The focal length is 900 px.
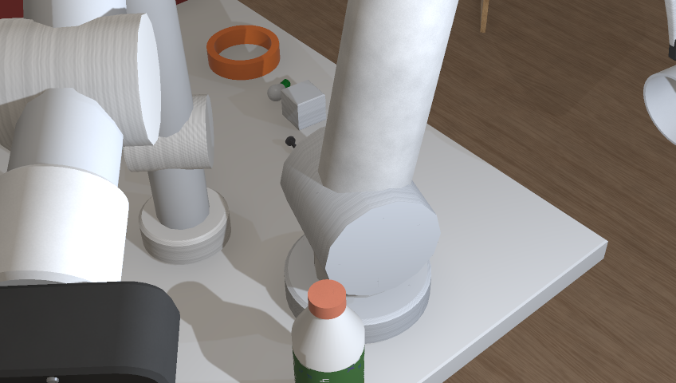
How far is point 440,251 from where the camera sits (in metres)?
0.942

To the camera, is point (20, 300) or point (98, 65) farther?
point (98, 65)

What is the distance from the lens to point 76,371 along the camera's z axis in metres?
0.386

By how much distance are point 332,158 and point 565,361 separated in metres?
0.991

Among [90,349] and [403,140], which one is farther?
[403,140]

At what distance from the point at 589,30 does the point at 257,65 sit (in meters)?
1.492

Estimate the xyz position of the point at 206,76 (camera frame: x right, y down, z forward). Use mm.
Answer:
(-172, -151, 1186)

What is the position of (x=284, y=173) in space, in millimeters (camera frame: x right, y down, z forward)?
(-50, -17, 844)

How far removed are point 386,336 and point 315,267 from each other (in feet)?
0.314

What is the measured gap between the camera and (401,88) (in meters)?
0.704

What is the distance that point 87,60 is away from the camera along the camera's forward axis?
0.458m

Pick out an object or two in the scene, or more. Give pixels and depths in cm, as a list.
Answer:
- bulb (277,89): 112.8 cm
- block (303,104): 107.5 cm
- bottle (328,337): 70.8 cm

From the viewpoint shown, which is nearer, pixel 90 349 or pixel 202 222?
pixel 90 349

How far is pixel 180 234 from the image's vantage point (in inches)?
36.06

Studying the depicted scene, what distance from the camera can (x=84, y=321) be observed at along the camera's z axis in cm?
39.6

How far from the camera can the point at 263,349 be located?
851mm

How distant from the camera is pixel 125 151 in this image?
33.11 inches

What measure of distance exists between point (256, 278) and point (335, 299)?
23.4 centimetres
